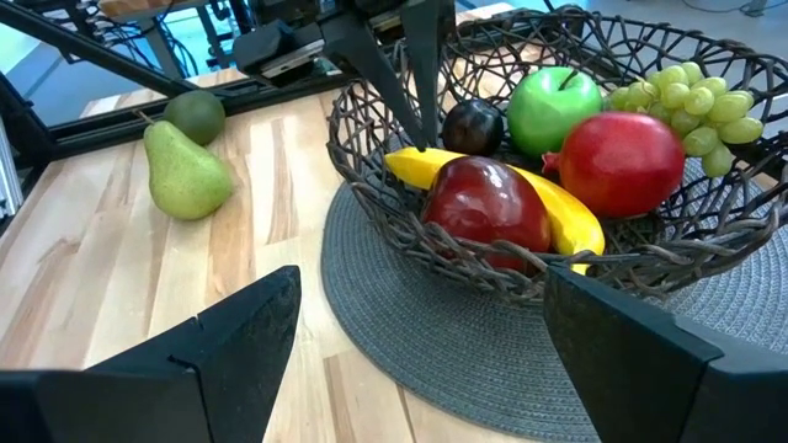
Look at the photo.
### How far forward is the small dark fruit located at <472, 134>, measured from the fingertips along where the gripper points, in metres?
0.262

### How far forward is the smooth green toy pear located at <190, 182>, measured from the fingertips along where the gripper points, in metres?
0.264

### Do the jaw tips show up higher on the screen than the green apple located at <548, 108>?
no

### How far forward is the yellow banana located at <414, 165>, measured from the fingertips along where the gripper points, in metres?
0.217

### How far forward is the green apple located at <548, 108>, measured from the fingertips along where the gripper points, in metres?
0.244

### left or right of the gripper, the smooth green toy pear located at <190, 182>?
left

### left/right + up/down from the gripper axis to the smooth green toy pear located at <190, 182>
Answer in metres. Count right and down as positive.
[-0.199, 0.044]

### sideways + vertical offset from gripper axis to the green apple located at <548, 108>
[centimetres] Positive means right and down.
[11.7, -2.5]

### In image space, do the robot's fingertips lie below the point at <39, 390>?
no

